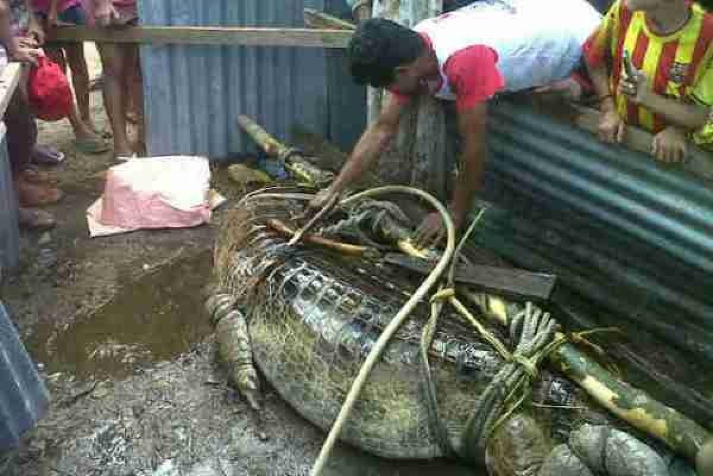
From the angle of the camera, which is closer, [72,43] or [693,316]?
[693,316]

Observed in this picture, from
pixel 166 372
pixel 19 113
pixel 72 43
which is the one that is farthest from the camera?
pixel 72 43

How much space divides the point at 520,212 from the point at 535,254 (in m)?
0.26

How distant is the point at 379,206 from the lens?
3.83m

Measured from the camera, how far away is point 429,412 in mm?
2965

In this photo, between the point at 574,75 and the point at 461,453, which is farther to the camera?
the point at 574,75

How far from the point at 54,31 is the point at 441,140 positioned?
3.24 meters

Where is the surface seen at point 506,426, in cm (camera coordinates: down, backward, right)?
(80, -285, 63)

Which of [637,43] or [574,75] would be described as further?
[574,75]

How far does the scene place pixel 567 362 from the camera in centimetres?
286

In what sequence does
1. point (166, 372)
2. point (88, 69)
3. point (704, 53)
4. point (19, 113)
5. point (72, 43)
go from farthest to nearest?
point (88, 69), point (72, 43), point (19, 113), point (166, 372), point (704, 53)

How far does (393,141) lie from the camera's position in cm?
444

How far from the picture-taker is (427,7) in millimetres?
4027

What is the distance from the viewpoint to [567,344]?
294 centimetres

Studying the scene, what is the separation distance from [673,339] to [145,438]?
2573mm

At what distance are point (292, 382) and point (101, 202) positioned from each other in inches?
98.4

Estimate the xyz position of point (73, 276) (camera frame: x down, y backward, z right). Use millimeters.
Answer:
(255, -4418, -1853)

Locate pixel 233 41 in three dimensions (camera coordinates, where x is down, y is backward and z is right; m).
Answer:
(-1.50, -5.16, -0.94)

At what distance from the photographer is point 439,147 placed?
417cm

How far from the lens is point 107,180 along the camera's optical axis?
192 inches

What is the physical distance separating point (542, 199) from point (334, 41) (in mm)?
2020

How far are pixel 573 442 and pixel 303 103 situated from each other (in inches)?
160

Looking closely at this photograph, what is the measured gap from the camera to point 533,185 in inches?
146
